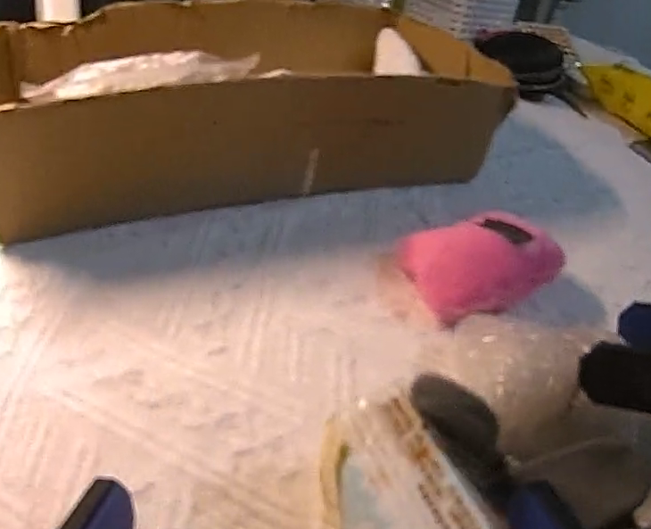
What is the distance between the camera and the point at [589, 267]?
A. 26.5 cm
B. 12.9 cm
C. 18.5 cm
A
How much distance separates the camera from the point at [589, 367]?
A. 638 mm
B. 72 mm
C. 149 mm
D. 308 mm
C
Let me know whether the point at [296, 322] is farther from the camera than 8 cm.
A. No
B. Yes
B
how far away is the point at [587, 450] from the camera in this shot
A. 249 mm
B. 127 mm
B
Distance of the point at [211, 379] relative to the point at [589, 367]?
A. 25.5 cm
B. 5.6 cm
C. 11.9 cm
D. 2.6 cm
C
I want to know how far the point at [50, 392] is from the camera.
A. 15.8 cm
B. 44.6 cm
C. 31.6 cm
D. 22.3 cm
A
